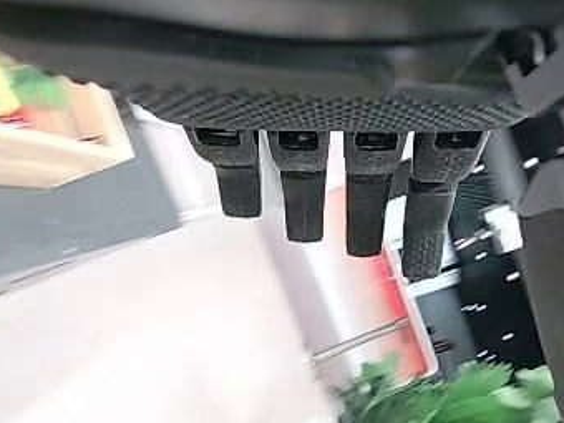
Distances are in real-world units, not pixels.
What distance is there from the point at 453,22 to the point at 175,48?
29mm

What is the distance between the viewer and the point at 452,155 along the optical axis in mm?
113

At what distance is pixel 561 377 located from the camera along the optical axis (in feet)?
0.28

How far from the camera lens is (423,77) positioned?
0.06 metres

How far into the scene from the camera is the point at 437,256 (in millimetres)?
161

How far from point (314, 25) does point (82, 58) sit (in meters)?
0.03

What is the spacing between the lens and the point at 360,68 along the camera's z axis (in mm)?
59

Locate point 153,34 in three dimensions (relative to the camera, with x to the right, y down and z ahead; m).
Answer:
(-0.013, -0.018, 0.058)

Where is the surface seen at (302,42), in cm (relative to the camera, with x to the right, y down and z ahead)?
(0.2, -1.8, 5.7)

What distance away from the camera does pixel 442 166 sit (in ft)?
0.41

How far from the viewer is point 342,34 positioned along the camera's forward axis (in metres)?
0.06

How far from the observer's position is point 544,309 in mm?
83

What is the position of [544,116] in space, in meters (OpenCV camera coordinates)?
(0.032, -0.011, 0.060)

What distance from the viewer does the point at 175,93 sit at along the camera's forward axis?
68 millimetres
